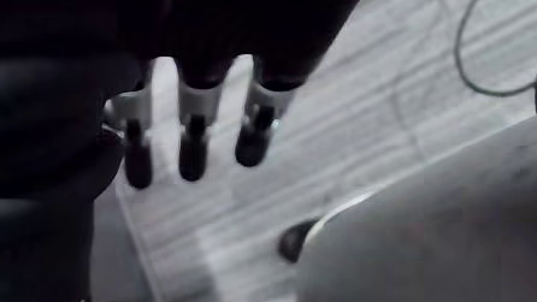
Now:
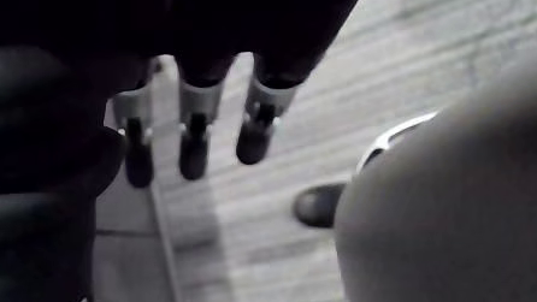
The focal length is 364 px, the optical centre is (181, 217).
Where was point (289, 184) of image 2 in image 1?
[272, 225]
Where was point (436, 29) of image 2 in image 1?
[376, 69]
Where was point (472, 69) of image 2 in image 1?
[416, 98]
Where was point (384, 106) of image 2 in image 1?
[344, 142]
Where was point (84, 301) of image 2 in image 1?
on the gripper
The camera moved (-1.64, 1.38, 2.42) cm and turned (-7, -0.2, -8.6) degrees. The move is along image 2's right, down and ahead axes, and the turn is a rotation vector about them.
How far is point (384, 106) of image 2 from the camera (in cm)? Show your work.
In image 1: (344, 142)
Lens distortion: small
Corrected for the turn = (344, 142) rotated by (7, 0.2, 8.6) degrees = (363, 121)
Shift in x = 363 - 384 = -21 px
Pixels from centre = 363 - 181 = 182 px
Depth = (focal length * move right - pixels from centre * move ahead) / shift = (364 * (-1.64) - 182 * 2.42) / (-21) = (-596.96 - 440.44) / (-21) = -1037.4 / (-21) = 49.4 cm
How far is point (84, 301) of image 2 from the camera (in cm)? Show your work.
In image 1: it moves with the camera, so can't triangulate
Depth by eye: about 7.2 cm
